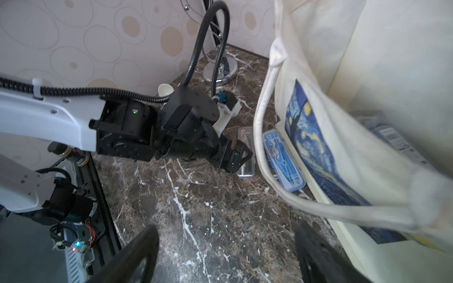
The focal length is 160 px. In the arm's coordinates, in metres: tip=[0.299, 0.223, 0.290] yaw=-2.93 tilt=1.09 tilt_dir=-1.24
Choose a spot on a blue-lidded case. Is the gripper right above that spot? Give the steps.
Blue-lidded case: pixel (291, 180)
Going straight down, the gripper lands at: (257, 250)
Offset right in the picture ≈ 0.090 m
Offset up in the picture ≈ 0.122 m
Picture right, in the arm's axes = (cos(yaw), sin(yaw)) = (cos(-2.93), sin(-2.93)) = (-0.978, -0.210)
Picture up, in the arm's axes = (-sin(yaw), cos(yaw)) = (0.210, -0.978)
Move = offset right × picture right + offset up × picture up = 0.090 × (-0.978, -0.210) + 0.122 × (0.210, -0.978) = (-0.062, -0.138) m
New position = tip + move = (0.299, 0.223) + (-0.062, -0.138) = (0.237, 0.085) m
Length of the move = √((-0.062)² + (-0.138)²) = 0.151 m
Lined up (within 0.02 m)? 0.151 ≥ 0.02, so no
